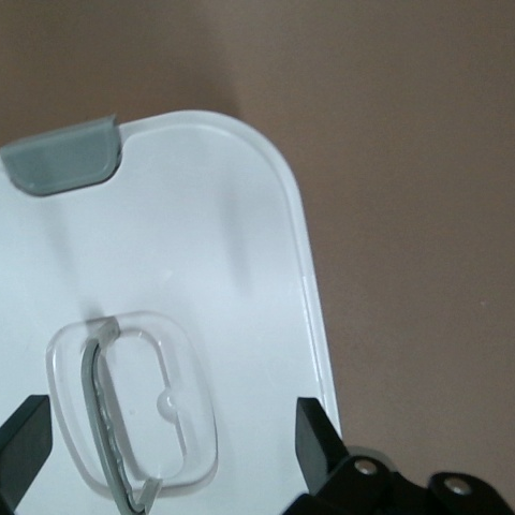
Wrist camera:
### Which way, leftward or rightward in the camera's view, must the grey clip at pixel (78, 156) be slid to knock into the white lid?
Rightward

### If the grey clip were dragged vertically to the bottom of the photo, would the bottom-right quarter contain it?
No

